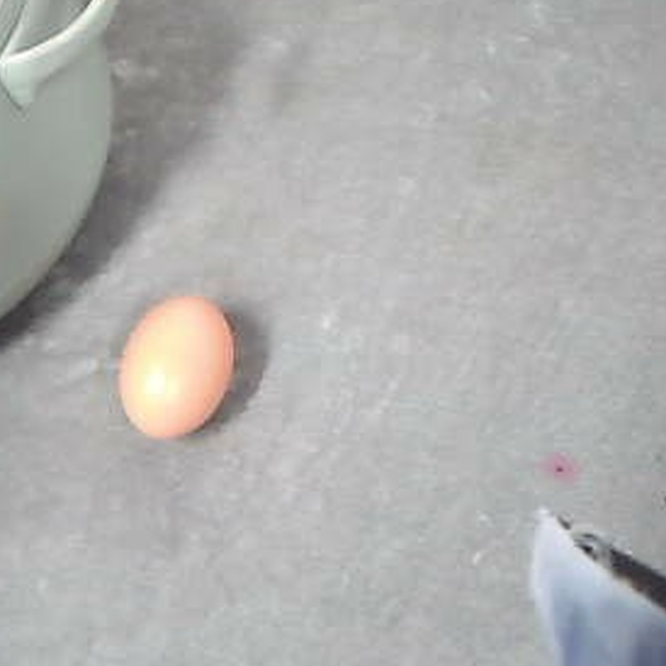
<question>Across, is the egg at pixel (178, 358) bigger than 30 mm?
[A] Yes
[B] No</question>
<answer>A</answer>
